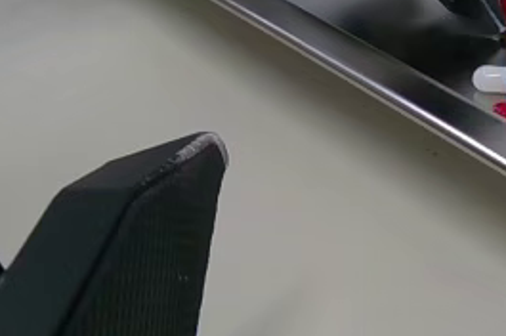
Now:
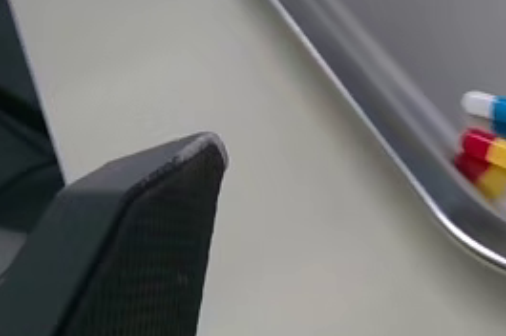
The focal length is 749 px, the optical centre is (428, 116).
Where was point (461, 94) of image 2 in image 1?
[470, 73]
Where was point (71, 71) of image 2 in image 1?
out of view
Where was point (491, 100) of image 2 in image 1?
out of view
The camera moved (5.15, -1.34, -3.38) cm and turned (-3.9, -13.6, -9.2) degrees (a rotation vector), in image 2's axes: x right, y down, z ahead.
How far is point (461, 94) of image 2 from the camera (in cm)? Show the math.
In image 1: (470, 73)
Lens distortion: small
Corrected for the turn = (470, 73) rotated by (3.9, 13.6, 9.2) degrees = (665, 41)
Disparity in x = 665 − 461 = 204 px
Pixels from centre = 665 − 428 = 237 px
Depth = (focal length × move right − pixels from centre × move ahead) / disparity = (749 × 5.15 − 237 × (-3.38)) / 204 = (3857.35 − (-801.06)) / 204 = 4658.41 / 204 = 22.8 cm
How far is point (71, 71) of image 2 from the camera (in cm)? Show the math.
In image 1: out of view, so can't triangulate
Depth by eye ≈ 27.0 cm
